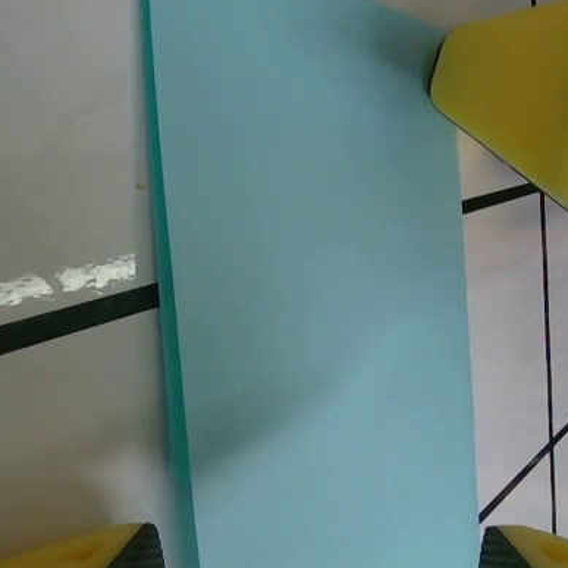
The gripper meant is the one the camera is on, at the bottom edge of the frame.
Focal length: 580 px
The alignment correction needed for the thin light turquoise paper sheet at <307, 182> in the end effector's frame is 0.3 centimetres to the left and 4.8 centimetres up.
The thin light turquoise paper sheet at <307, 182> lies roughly 7.1 centimetres from the fingertips.
